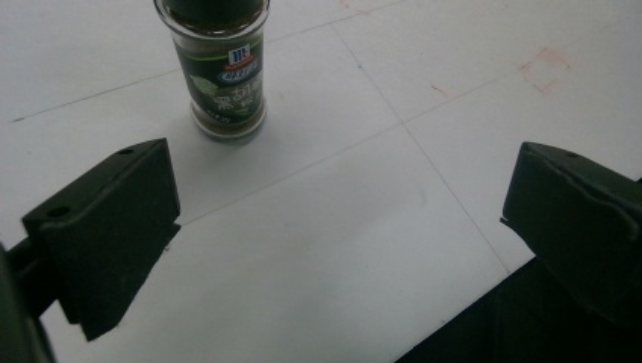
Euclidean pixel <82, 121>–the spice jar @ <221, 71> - 97 millimeters
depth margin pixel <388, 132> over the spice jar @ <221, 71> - 67 millimeters
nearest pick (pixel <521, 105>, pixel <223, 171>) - pixel <223, 171>
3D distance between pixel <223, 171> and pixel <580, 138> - 238 millimeters
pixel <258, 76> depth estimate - 153 millimeters
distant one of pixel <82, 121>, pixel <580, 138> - pixel <580, 138>
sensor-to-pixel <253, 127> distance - 183 millimeters
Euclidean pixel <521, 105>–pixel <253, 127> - 185 millimeters
